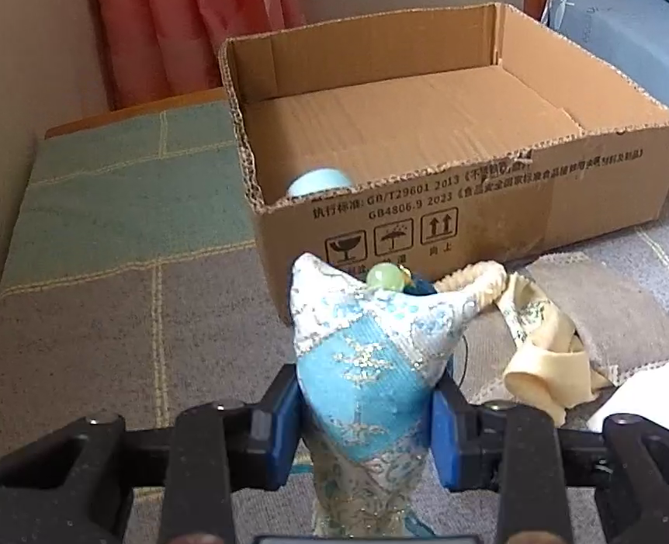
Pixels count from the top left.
how much further back is point (246,390) compared to point (348,445)
Answer:
6.1 inches
Tell me the distance from the camera to point (202,39).
Answer:
32.5 inches
Which of the two, point (546,284) or point (209,142), is further from the camera?
Answer:
Point (209,142)
Depth to point (649,444), please.
Answer:
3.3 inches
Roughly how far is point (246,390) from point (649,444) in the actual scene?
Answer:
8.5 inches
